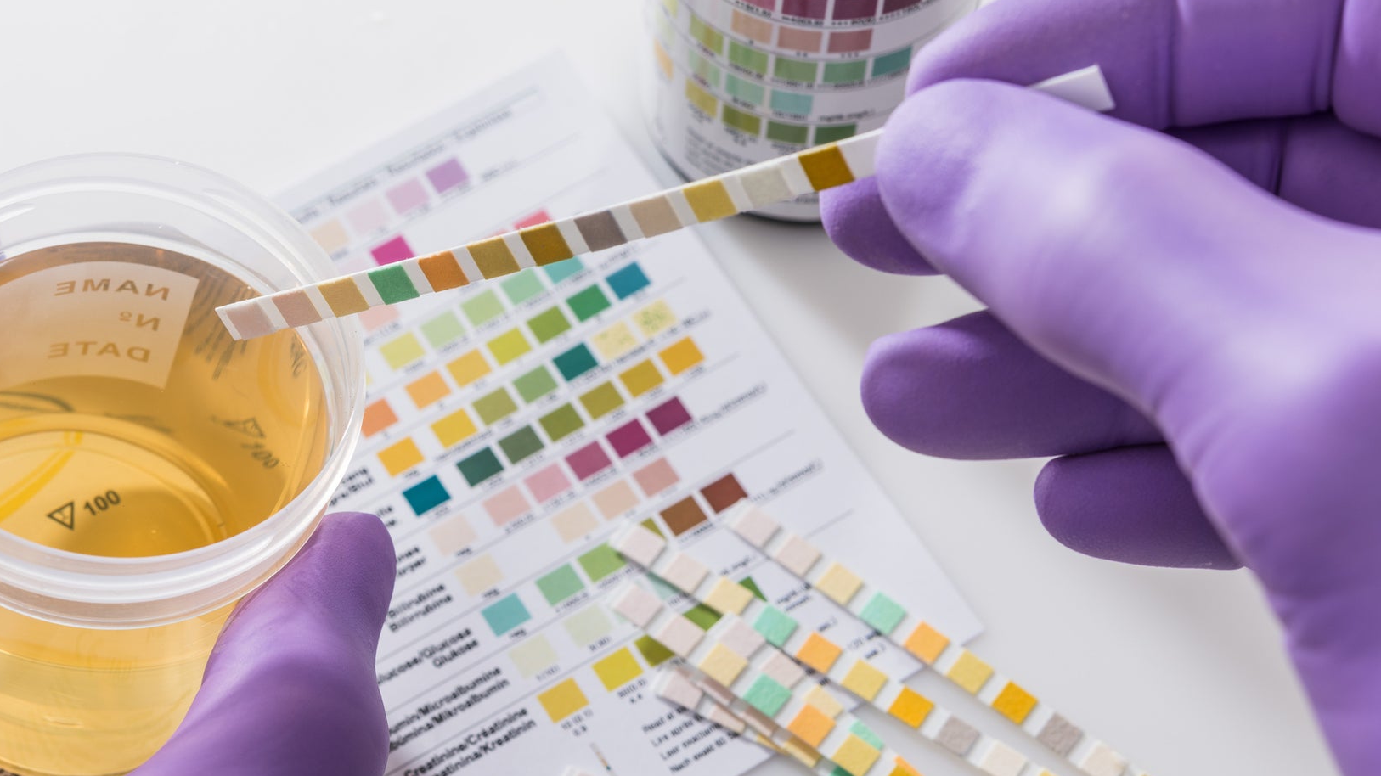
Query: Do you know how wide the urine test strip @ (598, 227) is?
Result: Something like 0.004m.
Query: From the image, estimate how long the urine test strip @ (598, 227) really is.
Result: Around 0.110m, longest side.
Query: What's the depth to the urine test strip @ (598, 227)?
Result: It's about 0.269m away.
